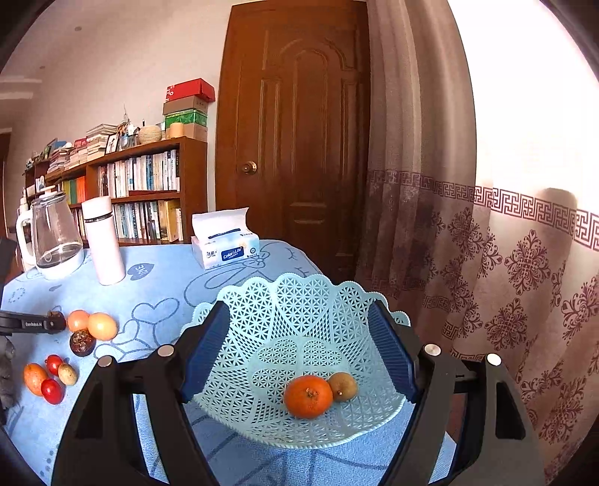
Would pixel (221, 117) be more than 70 cm from the camera in this shot? Write 1 for yes and 0 for no.
Answer:
1
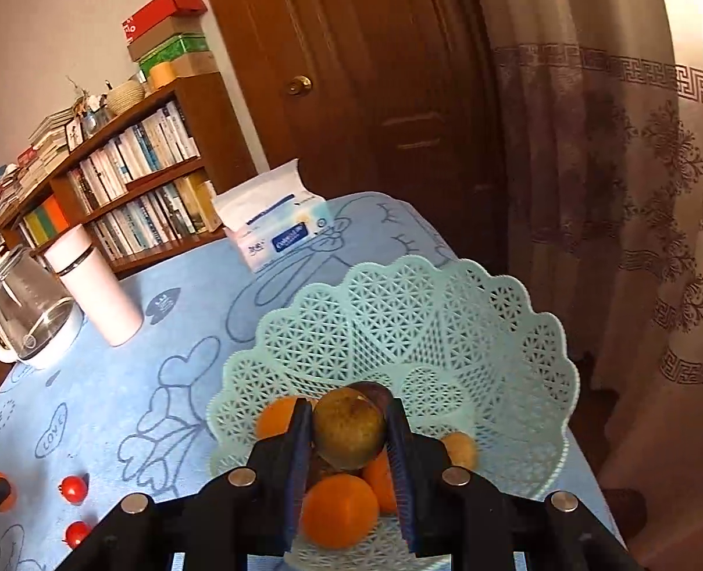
Would pixel (185, 207) be more than 200 cm from the camera in this shot? Write 1 for yes and 0 for no.
Answer:
0
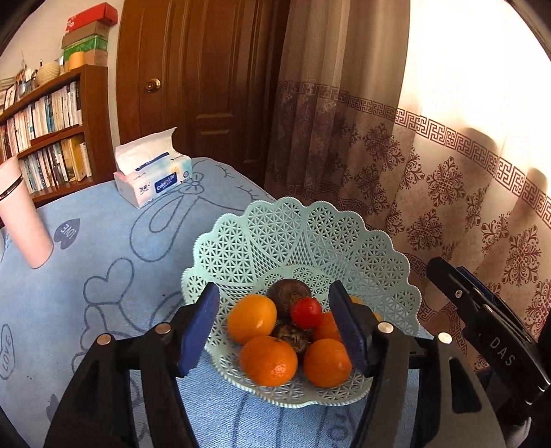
Would pixel (220, 91) be more than 50 cm from the camera in this shot? Write 1 for yes and 0 for no.
Answer:
1
